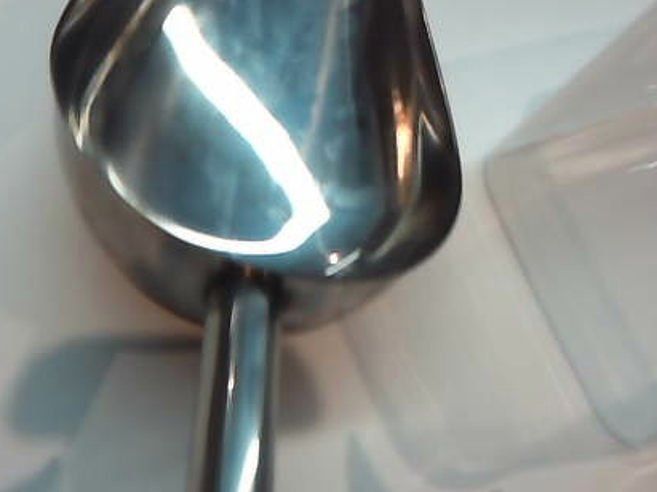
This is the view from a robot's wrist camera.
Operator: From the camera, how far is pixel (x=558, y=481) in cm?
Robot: 25.3
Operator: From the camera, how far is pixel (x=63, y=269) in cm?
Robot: 21.2
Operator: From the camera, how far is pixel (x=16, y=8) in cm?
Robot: 23.5
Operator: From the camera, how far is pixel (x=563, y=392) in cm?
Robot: 26.6
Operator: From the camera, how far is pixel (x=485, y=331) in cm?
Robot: 26.2
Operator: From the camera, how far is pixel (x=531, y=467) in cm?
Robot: 25.1
